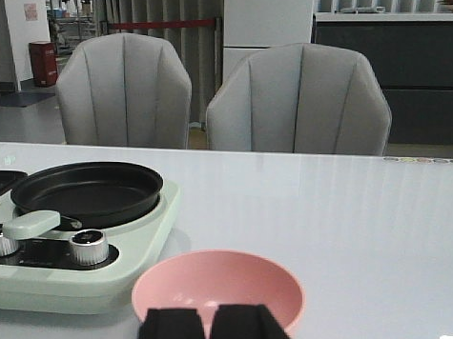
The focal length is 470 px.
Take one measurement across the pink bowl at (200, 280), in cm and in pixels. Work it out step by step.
True span ≈ 13.1 cm
Edge pixels: (131, 298), (301, 288)
Span in the image = √((301 − 131)² + (298 − 288)²) = 170 px
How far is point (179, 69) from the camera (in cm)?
171.3
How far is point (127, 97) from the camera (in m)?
1.810
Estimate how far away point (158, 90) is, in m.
1.755
